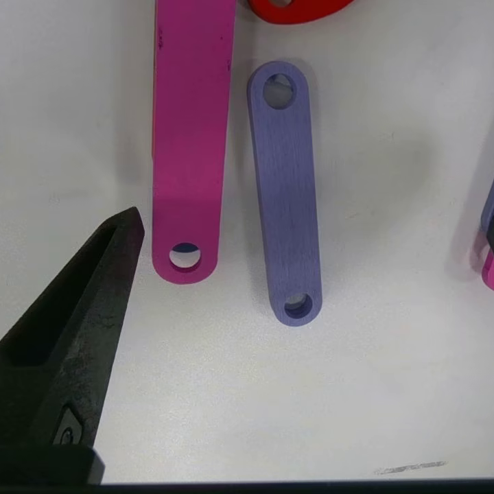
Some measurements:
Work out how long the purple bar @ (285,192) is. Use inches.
I make the purple bar @ (285,192) about 3.4 in.

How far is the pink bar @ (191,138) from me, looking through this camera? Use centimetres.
12.2 cm, roughly.

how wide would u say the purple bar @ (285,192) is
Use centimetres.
Best guess: 1.9 cm.

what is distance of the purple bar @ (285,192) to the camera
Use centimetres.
I'd estimate 14.0 cm.

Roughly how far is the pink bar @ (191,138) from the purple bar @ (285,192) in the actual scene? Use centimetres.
It's about 3.4 cm.

